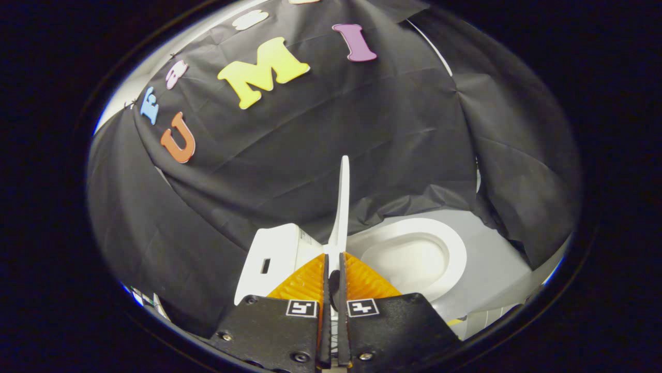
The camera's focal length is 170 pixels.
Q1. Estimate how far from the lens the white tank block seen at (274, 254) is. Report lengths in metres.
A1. ~0.460 m.

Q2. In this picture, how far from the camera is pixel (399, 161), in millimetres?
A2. ~920 mm.

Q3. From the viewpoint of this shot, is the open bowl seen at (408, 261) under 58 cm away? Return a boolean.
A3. True

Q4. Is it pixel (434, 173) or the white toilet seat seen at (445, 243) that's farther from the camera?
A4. Pixel (434, 173).

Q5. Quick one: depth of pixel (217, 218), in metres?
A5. ~1.019 m.

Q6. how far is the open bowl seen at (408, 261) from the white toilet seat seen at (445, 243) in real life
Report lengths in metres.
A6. ~0.130 m.

